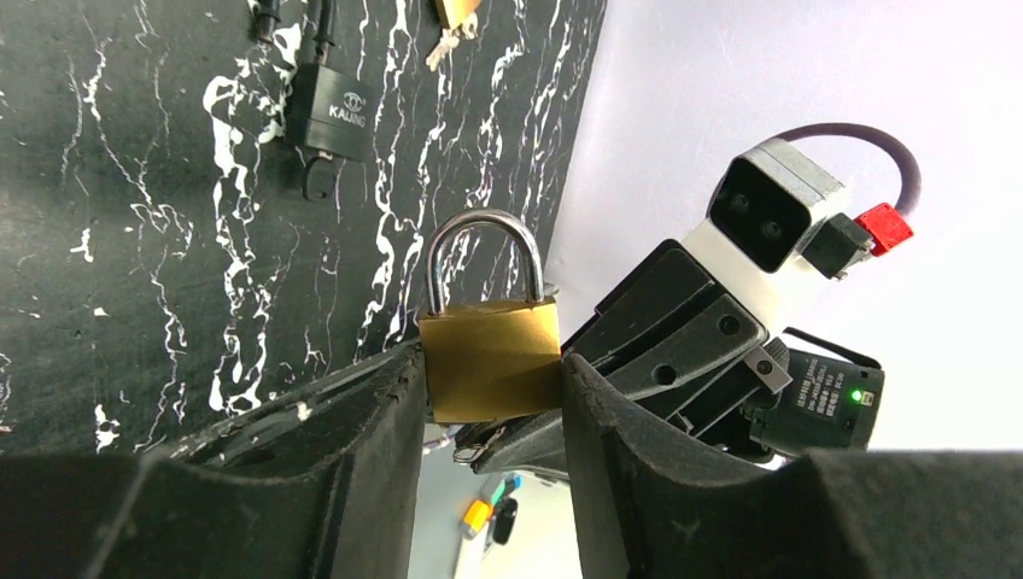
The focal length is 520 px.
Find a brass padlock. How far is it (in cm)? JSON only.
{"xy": [491, 344], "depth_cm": 13.6}
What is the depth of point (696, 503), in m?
0.051
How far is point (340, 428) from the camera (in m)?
0.086
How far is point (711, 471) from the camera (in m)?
0.065
